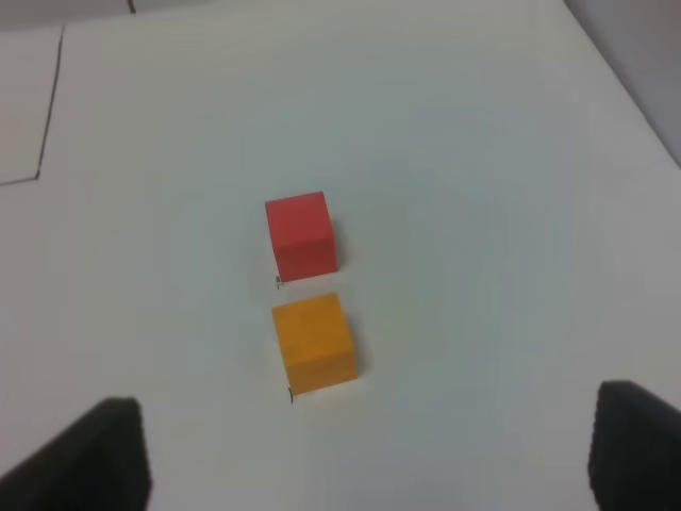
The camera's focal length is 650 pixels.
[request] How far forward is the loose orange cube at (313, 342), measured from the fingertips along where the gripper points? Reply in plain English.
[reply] About 8.9 inches along the axis.
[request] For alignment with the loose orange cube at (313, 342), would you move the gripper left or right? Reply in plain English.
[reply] left
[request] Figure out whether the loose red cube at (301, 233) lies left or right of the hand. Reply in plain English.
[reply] Left.
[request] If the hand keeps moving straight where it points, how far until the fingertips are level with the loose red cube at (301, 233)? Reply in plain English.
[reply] Around 11.5 inches forward.
